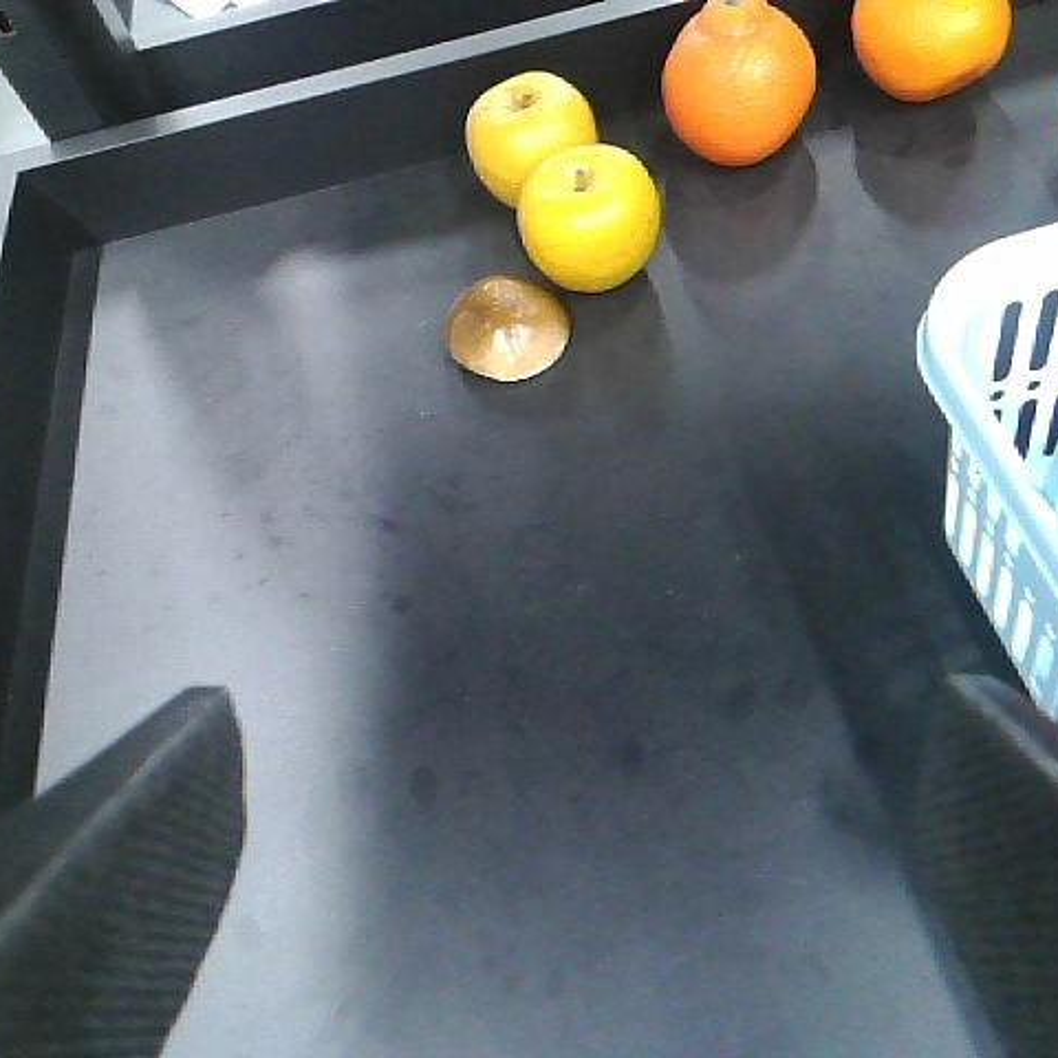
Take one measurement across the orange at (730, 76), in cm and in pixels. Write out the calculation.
True span ~ 8.9 cm
Opposite edges: (675, 39), (800, 123)
Span in the image = sqrt((800 - 675)**2 + (123 - 39)**2) = 151 px
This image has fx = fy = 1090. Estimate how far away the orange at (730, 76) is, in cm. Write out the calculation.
Distance from the camera = focal length * true span / span in the image = 1090 * 8.9 / 151 = 64.2 cm
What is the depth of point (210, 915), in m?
0.113
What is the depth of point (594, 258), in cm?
61.0
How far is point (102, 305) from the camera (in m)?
0.704
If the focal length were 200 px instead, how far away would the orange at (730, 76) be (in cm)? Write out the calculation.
Distance from the camera = focal length * true span / span in the image = 200 * 8.9 / 151 = 11.8 cm
